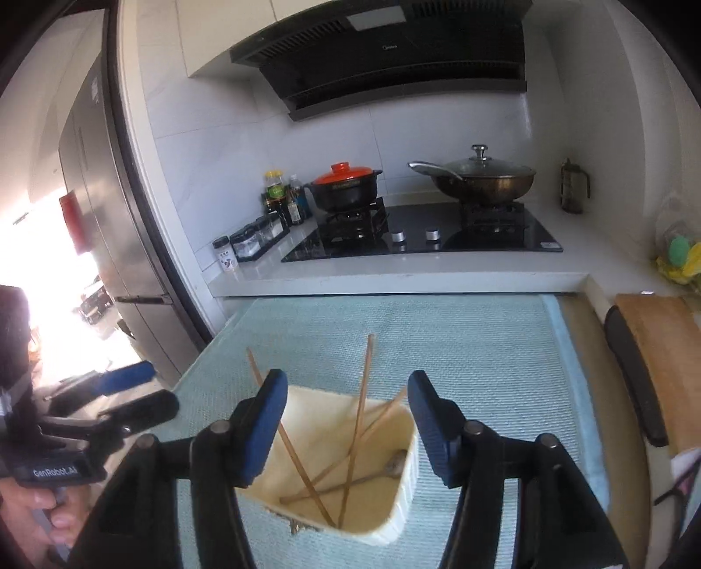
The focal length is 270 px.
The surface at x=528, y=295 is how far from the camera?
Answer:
It's roughly 469 millimetres from the lens.
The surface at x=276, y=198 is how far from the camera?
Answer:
It's roughly 1019 millimetres from the lens.
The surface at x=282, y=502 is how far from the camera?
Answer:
It's roughly 264 millimetres from the lens.
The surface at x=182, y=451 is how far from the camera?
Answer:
It's roughly 68 millimetres from the lens.
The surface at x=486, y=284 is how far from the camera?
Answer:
It's roughly 499 millimetres from the lens.
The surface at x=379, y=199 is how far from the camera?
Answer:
It's roughly 868 millimetres from the lens.
